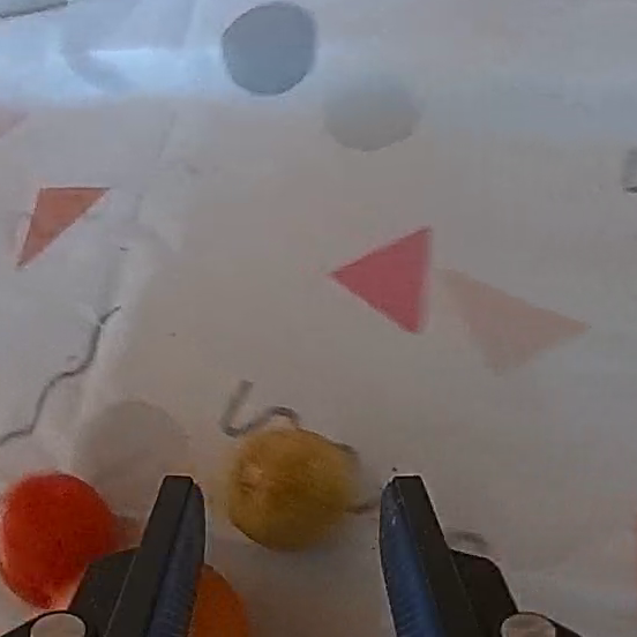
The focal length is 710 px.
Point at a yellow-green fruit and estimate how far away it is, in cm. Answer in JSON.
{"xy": [290, 489], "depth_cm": 13.5}
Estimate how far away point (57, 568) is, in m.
0.138
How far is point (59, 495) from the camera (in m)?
0.145
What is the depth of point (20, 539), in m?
0.141
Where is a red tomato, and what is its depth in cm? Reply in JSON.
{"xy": [50, 538], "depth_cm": 14.0}
